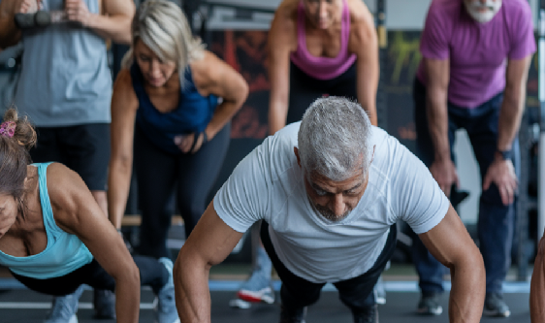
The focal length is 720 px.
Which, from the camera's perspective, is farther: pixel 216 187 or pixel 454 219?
pixel 216 187

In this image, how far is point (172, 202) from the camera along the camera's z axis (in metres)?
2.80

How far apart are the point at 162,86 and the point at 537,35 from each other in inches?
95.6

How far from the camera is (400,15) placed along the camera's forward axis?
23.4ft

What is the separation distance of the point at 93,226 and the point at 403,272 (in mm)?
3502

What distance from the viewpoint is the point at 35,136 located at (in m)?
2.03

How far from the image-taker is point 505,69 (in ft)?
9.92

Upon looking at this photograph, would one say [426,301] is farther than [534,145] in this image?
No

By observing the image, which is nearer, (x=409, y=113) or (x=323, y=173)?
(x=323, y=173)

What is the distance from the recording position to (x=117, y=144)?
2.73m

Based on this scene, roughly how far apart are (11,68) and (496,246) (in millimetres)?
3911

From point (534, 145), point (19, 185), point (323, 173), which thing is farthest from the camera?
point (534, 145)

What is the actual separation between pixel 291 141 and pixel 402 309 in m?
1.54

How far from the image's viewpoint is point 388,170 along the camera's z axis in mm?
1751

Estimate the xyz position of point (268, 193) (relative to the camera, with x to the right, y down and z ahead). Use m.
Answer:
(-0.01, 0.08, 1.79)

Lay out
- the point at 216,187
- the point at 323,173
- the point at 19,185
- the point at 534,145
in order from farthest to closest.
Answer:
the point at 216,187 > the point at 534,145 > the point at 19,185 > the point at 323,173

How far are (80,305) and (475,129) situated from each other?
75.3 inches

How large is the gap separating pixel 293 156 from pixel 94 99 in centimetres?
135

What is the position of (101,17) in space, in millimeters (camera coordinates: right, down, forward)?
(-674, -567, 2911)

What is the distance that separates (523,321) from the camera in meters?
2.74

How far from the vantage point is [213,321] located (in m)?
2.88

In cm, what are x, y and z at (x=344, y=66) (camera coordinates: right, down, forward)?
(29, -38, 288)

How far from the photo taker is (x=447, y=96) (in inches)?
117
